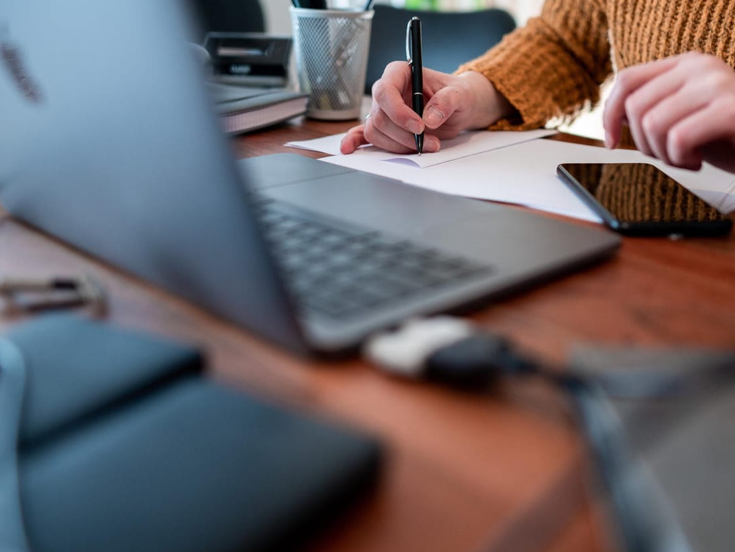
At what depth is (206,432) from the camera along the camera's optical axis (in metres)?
0.25

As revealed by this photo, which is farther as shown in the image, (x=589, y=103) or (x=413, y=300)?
(x=589, y=103)

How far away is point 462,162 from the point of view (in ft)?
2.33

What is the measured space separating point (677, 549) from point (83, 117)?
1.00ft

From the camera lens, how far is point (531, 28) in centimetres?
106

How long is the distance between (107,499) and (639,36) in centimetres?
93

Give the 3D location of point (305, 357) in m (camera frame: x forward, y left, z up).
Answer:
(0.32, 0.03, -0.04)

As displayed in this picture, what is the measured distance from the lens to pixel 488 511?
0.77 feet

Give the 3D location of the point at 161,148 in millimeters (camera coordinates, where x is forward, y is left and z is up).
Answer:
(298, 81, 51)

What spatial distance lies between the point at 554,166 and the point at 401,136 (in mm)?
161

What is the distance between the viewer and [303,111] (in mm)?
970

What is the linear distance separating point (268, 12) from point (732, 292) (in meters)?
1.92

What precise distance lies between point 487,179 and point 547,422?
39cm

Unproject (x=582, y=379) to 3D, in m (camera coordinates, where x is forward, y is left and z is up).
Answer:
(0.29, -0.09, -0.04)

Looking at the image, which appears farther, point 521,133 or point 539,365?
point 521,133

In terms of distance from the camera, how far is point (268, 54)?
109 cm

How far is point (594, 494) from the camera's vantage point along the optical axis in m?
0.24

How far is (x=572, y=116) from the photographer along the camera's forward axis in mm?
1056

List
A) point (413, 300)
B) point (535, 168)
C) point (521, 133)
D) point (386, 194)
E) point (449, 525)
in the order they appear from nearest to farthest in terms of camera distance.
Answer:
point (449, 525), point (413, 300), point (386, 194), point (535, 168), point (521, 133)

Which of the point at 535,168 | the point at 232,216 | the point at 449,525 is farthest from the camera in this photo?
the point at 535,168

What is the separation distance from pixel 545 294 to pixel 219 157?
0.21 m

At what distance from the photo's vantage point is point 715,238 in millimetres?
496

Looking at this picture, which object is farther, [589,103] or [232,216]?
[589,103]
